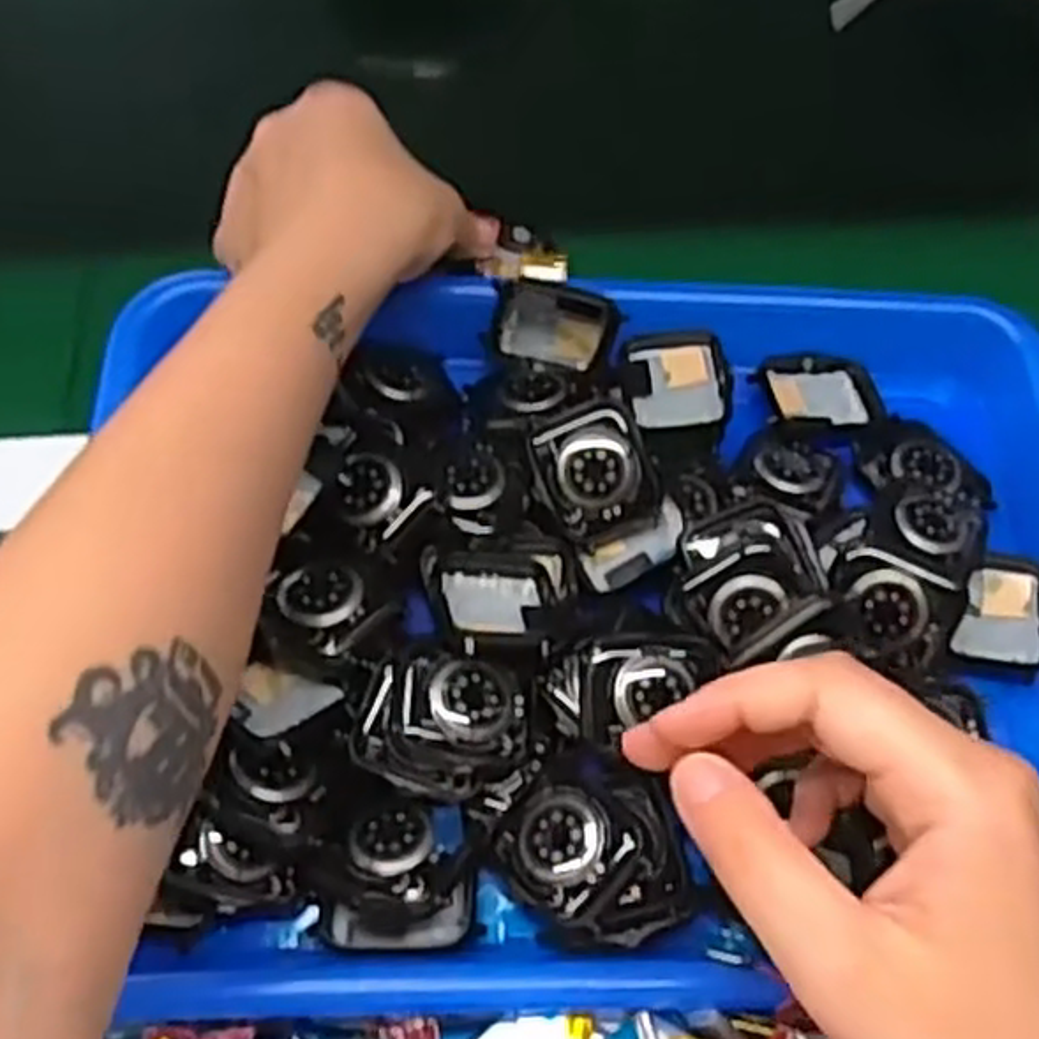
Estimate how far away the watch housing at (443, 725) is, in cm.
32.7
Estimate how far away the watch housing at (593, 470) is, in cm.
37.5
